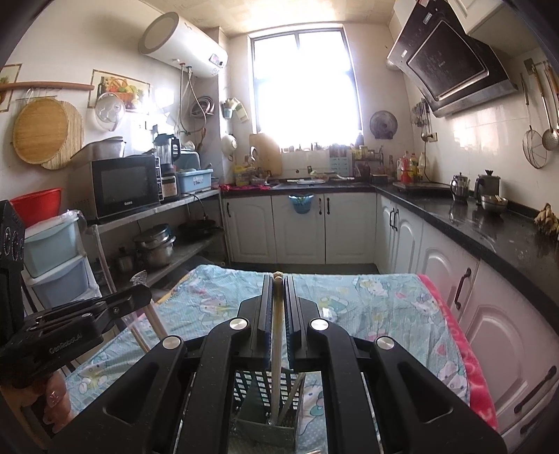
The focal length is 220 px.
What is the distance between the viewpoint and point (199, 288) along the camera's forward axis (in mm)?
613

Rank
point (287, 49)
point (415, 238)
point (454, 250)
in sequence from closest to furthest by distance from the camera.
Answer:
point (454, 250), point (415, 238), point (287, 49)

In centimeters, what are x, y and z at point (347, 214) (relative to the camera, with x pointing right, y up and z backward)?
(52.8, 11.5, -157.7)

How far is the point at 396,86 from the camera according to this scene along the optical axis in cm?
159.9

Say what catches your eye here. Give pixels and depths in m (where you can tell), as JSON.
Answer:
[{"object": "microwave", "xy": [126, 185], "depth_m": 0.813}, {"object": "black counter", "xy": [489, 224]}, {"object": "cartoon-print cloth", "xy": [377, 307], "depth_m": 0.447}]

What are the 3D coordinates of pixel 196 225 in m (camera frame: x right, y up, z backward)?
(-0.661, 0.035, -1.654)

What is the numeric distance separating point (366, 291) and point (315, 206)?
114.1 cm

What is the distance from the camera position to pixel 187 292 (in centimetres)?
59.6

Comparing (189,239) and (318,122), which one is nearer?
(189,239)

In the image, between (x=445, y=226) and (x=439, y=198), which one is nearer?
(x=445, y=226)

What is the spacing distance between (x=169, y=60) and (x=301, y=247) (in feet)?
6.377

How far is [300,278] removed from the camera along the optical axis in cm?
63.7

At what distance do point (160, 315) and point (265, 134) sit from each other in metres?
1.992

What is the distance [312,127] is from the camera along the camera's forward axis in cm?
203.6

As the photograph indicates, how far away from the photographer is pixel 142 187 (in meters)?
0.907

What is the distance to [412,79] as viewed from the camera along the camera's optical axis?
105.6 centimetres

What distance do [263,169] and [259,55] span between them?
1.490m

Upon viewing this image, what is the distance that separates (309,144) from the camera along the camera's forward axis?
2.060 m
